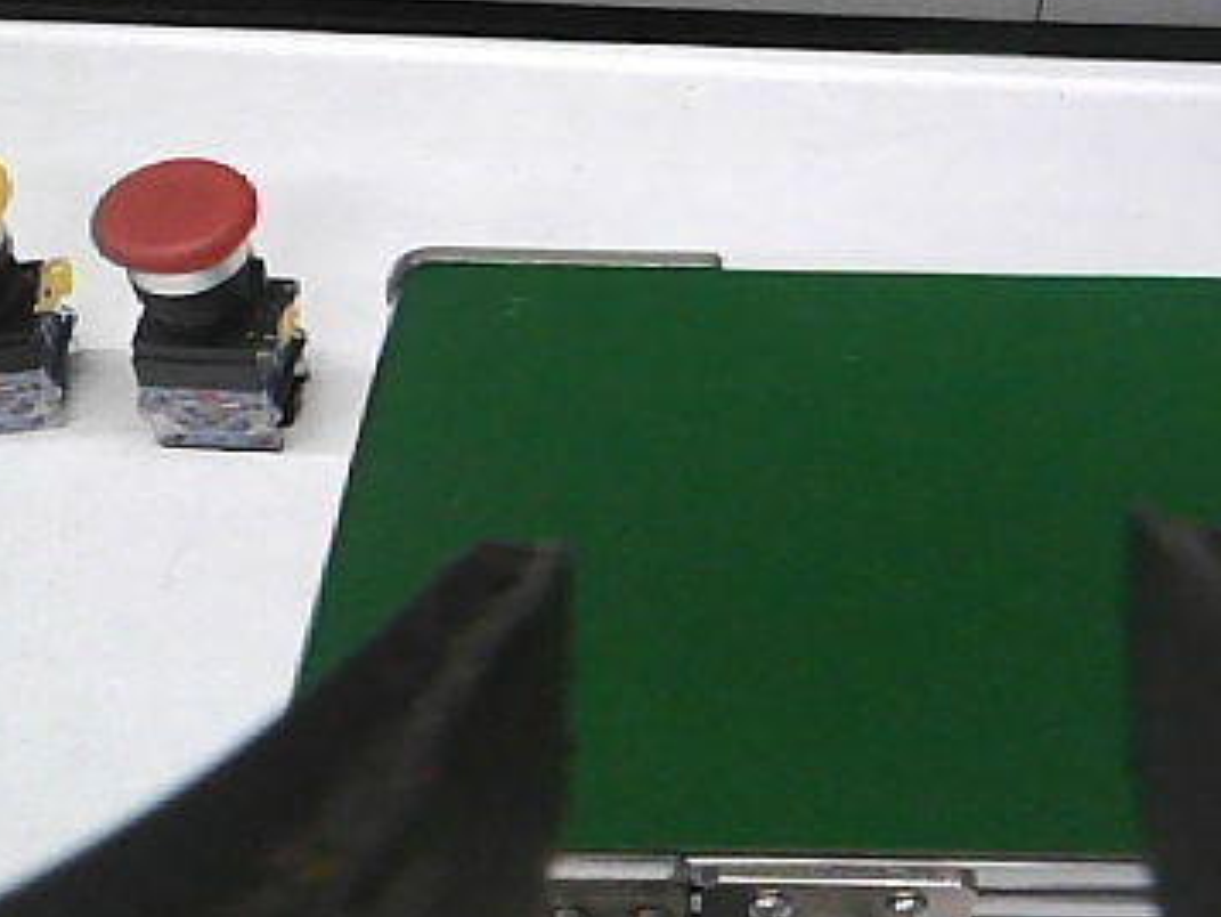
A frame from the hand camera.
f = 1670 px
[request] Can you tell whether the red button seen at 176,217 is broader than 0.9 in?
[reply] Yes.
